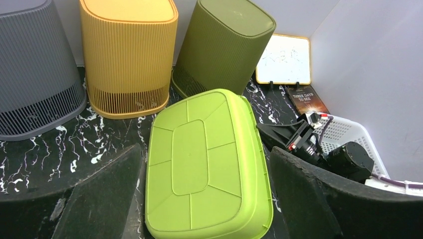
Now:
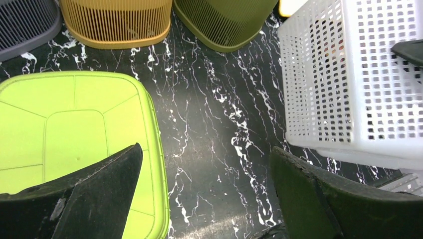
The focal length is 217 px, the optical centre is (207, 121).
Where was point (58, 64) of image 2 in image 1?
[82, 133]
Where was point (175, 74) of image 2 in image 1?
hidden
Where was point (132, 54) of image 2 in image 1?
[139, 122]
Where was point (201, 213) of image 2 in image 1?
out of view
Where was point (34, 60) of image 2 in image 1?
[65, 131]
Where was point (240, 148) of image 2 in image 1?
hidden
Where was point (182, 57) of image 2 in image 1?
hidden
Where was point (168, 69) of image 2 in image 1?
hidden
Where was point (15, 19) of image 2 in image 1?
[57, 103]
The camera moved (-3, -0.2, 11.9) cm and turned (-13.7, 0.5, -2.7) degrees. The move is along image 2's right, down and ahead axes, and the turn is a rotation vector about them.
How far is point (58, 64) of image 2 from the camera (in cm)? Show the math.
Match in image 1: (82, 133)
Lens distortion: small
Corrected for the turn = (82, 133) rotated by (13.7, -0.5, 2.7) degrees = (78, 74)
Disparity in x = 78 - 58 = 20 px
Pixels from centre = 78 - 207 = -129 px
Depth = (focal length * move right - pixels from centre * move ahead) / disparity = (217 * (-3) - (-129) * 11.9) / 20 = (-651 - (-1535.1)) / 20 = 884.1 / 20 = 44.2 cm
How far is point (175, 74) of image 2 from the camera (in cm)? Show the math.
Match in image 1: hidden, so can't triangulate
Depth by eye: about 52.8 cm
